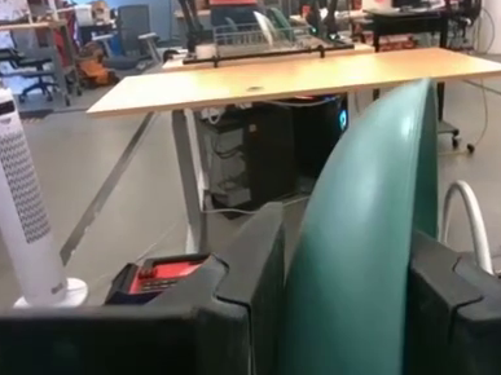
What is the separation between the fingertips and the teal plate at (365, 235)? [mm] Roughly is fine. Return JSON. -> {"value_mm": 30}
